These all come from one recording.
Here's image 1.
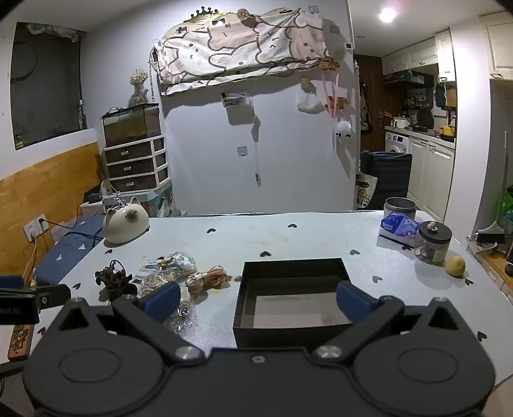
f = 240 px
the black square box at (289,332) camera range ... 31 cm
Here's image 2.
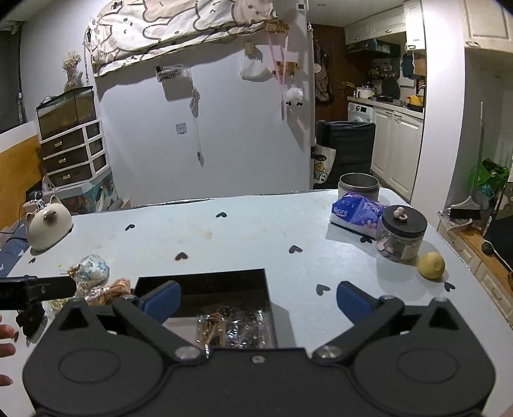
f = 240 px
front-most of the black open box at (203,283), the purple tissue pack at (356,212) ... The black open box
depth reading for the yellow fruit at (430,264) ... 35 cm
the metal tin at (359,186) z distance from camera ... 60 cm
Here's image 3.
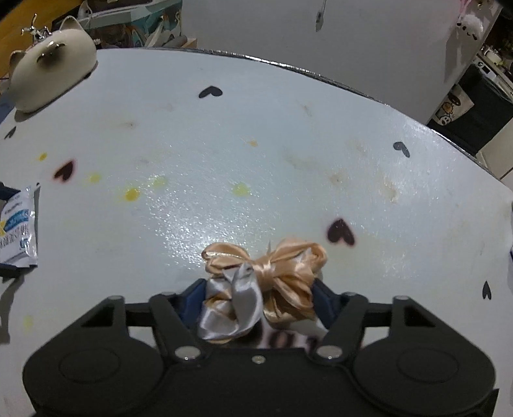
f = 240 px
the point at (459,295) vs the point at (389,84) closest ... The point at (459,295)
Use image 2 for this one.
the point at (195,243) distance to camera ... 51 cm
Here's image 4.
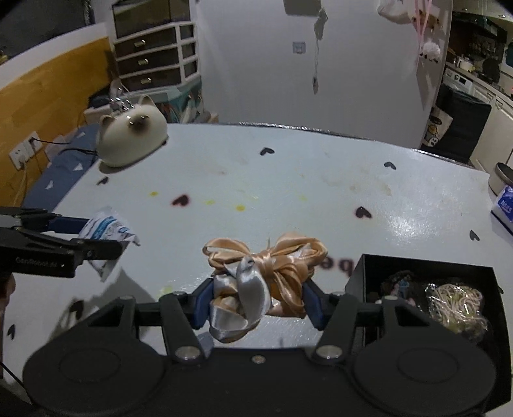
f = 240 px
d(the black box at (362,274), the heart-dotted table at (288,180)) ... 24 cm
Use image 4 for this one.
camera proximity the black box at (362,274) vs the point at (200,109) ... The black box at (362,274)
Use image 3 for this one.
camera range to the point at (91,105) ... 25 cm
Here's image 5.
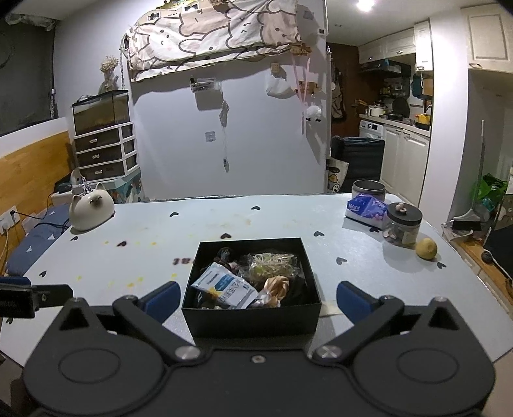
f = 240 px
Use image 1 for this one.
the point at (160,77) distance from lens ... 115 cm
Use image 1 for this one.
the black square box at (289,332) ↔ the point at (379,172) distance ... 134 cm
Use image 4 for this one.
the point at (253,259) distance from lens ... 13 cm
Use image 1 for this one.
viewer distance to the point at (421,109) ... 241 cm
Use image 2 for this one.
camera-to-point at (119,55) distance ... 88 cm
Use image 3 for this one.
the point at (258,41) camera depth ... 80 cm
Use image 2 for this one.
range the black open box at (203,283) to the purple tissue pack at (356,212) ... 35 cm
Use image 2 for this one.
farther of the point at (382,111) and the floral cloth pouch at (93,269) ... The point at (382,111)
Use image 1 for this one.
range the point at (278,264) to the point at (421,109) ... 319 cm
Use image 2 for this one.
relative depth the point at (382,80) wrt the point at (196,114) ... 137 cm
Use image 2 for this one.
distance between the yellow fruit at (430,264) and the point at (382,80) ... 309 cm
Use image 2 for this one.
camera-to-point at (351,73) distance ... 278 cm
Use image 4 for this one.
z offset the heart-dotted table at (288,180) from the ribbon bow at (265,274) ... 28 cm
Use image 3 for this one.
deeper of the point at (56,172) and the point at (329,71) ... The point at (329,71)
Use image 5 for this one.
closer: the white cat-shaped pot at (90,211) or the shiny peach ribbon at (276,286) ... The shiny peach ribbon
